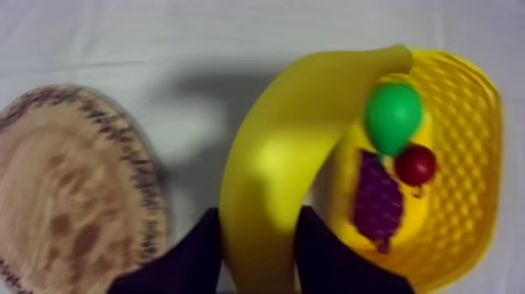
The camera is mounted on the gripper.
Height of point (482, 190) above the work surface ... 7.9 cm
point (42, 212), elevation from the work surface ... 0.0 cm
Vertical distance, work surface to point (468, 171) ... 5.6 cm
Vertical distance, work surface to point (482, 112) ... 7.7 cm
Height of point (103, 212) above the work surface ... 0.0 cm
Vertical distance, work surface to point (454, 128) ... 3.4 cm
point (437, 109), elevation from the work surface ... 1.7 cm
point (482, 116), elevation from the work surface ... 7.6 cm
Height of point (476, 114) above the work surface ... 6.8 cm
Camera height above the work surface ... 31.6 cm
